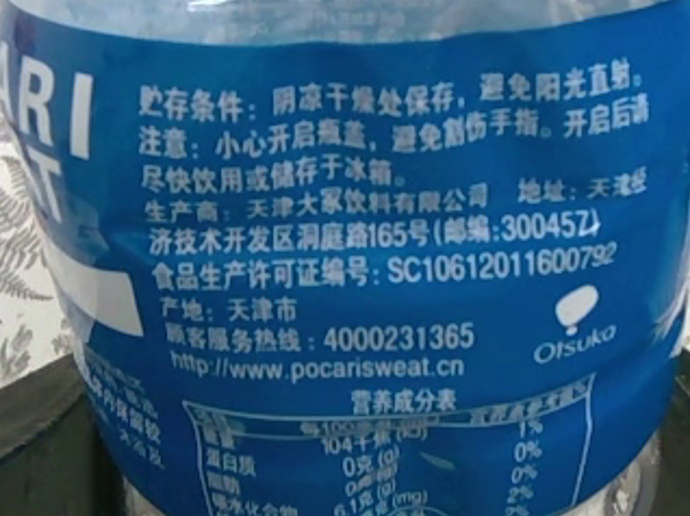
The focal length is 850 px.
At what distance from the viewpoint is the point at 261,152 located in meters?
0.053

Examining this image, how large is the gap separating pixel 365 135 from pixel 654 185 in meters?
0.022

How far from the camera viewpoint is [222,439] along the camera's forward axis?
0.066 m

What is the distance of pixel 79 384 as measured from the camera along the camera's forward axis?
99mm

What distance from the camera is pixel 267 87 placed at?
0.170 feet

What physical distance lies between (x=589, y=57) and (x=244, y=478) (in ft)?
0.134

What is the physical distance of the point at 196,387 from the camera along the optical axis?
0.208 feet

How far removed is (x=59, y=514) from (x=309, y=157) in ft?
0.177

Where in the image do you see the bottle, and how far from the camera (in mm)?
[363,220], 55 mm

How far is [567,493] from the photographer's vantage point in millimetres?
71

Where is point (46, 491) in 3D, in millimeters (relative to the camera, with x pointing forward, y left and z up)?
(85, 29, -22)

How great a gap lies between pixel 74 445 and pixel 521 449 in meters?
0.049

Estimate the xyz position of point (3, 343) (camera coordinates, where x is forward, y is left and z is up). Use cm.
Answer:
(45.4, 17.7, -4.4)

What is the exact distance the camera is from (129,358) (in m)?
0.065

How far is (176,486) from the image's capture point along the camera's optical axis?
0.072 metres

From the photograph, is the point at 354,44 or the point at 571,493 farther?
the point at 571,493
